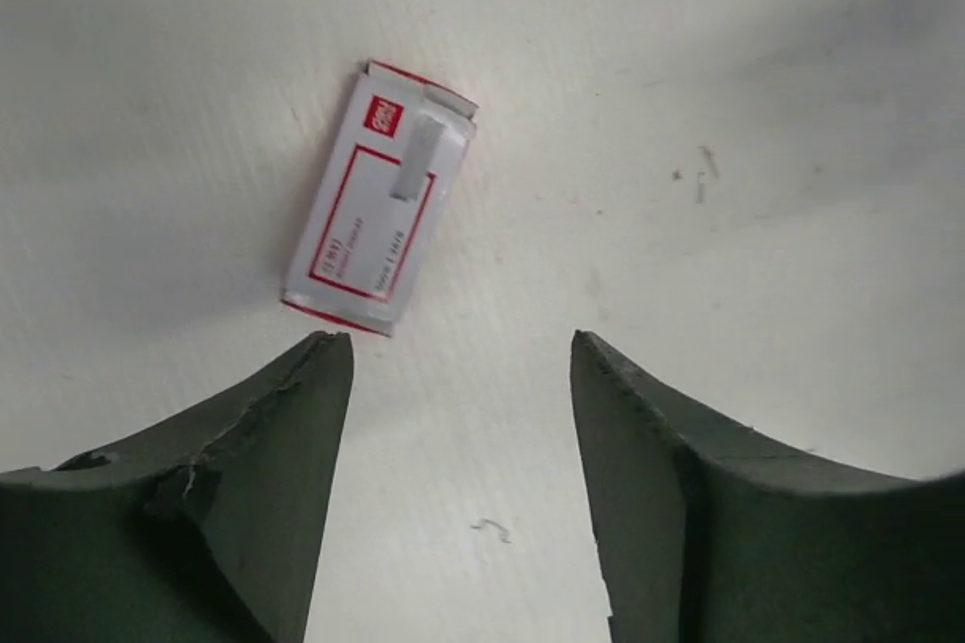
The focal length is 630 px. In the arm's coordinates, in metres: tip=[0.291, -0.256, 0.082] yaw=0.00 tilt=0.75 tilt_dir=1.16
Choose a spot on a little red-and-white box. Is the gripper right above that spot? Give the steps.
Little red-and-white box: at (408, 129)
Going straight down, the gripper lands at: (401, 294)
Gap right in the picture ≈ 0.002 m
Gap up in the picture ≈ 0.050 m
Picture right, in the arm's axes = (cos(yaw), sin(yaw)) = (cos(0.00), sin(0.00)) = (1.000, 0.000)
Picture up, in the arm's axes = (-sin(yaw), cos(yaw)) = (0.000, 1.000)
Move = gap right · picture right + gap up · picture up = 0.002 · (1.000, 0.000) + 0.050 · (0.000, 1.000) = (0.002, 0.050) m
Target = tip + move = (0.291, -0.256) + (0.002, 0.050) = (0.293, -0.206) m
Length of the move = √(0.002² + 0.050²) = 0.050 m
Lined up (within 0.02 m)? 0.050 ≥ 0.02, so no
